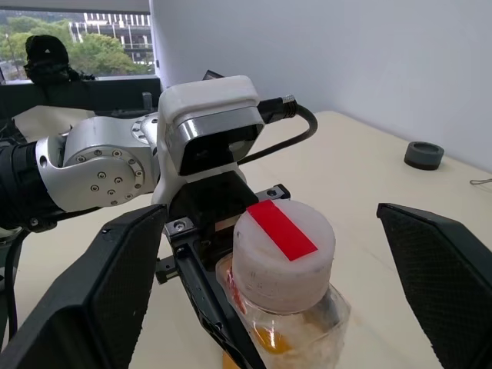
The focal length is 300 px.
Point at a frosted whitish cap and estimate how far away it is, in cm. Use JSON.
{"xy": [284, 277], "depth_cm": 10.3}
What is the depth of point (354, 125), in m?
0.81
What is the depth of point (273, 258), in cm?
10.5
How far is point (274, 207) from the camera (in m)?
0.13
